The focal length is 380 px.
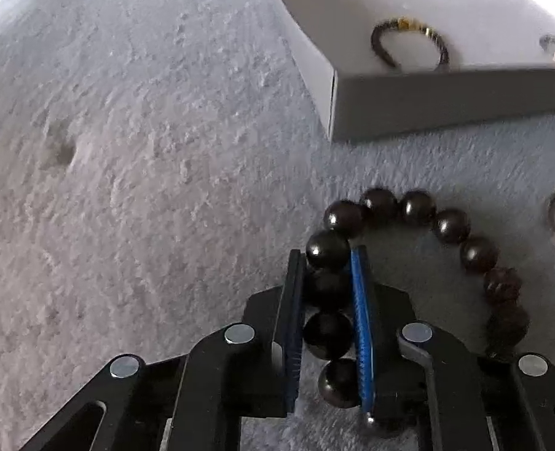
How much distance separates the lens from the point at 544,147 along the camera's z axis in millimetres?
158

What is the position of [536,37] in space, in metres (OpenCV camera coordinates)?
(0.206, -0.146, 0.224)

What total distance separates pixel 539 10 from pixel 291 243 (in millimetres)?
343

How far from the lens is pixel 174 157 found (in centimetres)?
16.2

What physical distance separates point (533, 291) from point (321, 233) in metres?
0.084

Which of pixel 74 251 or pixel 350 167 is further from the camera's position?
pixel 350 167

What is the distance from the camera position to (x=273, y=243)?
13.6cm

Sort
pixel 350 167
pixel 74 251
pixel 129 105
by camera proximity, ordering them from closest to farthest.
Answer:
pixel 74 251 → pixel 350 167 → pixel 129 105

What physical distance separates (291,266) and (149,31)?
20.7cm

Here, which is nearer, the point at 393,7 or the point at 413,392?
the point at 413,392

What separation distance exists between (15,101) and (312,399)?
23.0cm

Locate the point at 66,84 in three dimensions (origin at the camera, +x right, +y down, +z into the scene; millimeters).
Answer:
(-134, -80, 197)

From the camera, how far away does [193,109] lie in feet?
0.591

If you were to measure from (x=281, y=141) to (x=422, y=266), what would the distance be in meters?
0.081

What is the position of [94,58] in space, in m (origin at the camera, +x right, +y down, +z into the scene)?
(-0.125, -0.103, 0.211)

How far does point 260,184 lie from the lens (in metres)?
0.152

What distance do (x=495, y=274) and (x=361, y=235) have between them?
0.051m

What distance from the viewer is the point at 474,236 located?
0.125 m

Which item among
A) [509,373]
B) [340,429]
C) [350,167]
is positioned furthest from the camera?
[350,167]

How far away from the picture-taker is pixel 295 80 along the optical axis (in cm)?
19.0

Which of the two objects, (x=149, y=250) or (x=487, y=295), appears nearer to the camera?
(x=487, y=295)

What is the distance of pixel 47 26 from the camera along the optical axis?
239 mm

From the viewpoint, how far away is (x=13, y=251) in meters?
0.134
